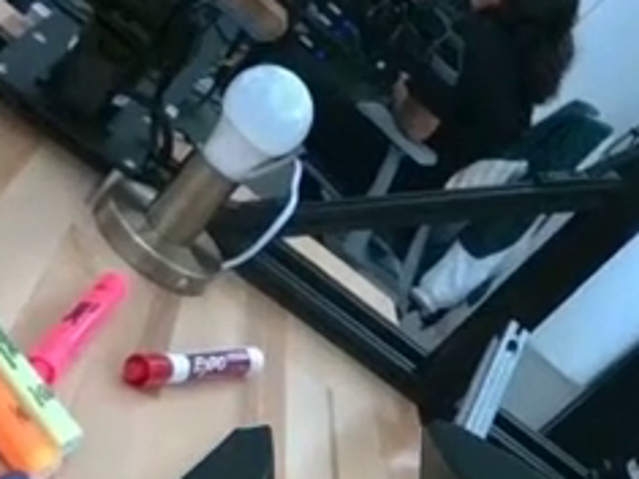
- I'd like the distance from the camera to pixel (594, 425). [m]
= 3.225
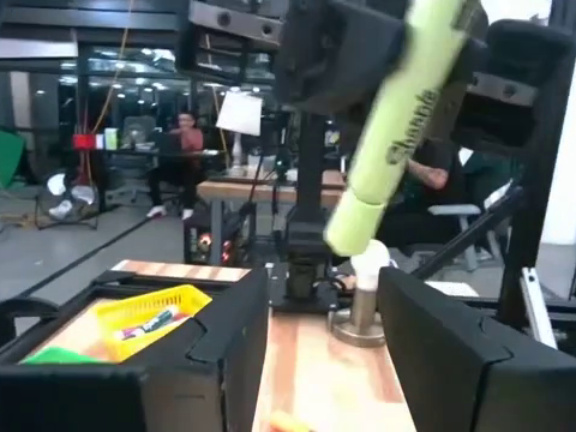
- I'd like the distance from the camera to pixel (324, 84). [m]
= 0.154
